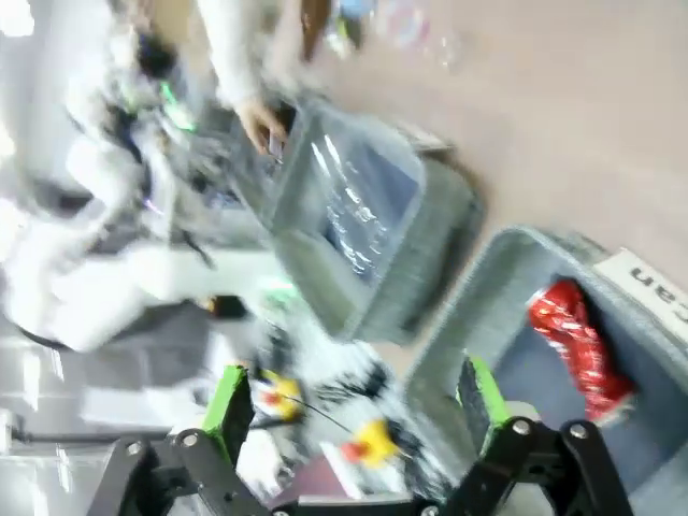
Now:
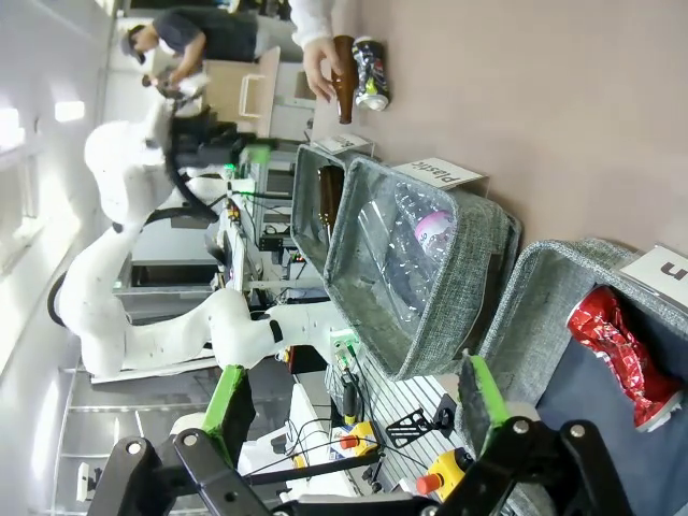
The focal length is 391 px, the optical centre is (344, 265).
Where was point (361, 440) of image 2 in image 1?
[287, 398]
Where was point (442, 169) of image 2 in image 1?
[408, 131]
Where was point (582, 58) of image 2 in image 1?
[578, 51]
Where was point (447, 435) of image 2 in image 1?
[377, 403]
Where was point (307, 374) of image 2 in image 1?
[230, 323]
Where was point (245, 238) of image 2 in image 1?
[176, 176]
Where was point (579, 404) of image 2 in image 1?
[525, 390]
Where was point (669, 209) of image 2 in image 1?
[643, 214]
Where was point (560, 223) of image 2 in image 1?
[527, 207]
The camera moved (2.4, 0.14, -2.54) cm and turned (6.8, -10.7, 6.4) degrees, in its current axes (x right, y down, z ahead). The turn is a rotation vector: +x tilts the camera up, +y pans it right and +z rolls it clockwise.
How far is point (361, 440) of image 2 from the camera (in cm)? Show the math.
In image 1: (287, 398)
Lens distortion: too large to triangulate
Estimated depth ≈ 94.2 cm
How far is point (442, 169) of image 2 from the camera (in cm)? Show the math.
In image 1: (408, 131)
Lens distortion: small
Without the rotation = (408, 131) rotated by (-6.8, 10.7, -6.4) degrees = (469, 166)
Parallax in x = 469 - 442 = 27 px
Pixels from centre = 469 - 344 = 125 px
Depth = (focal length * move right - pixels from centre * move ahead) / parallax = (391 * 2.4 - 125 * (-2.54)) / 27 = (938.4 - (-317.5)) / 27 = 1255.9 / 27 = 46.5 cm
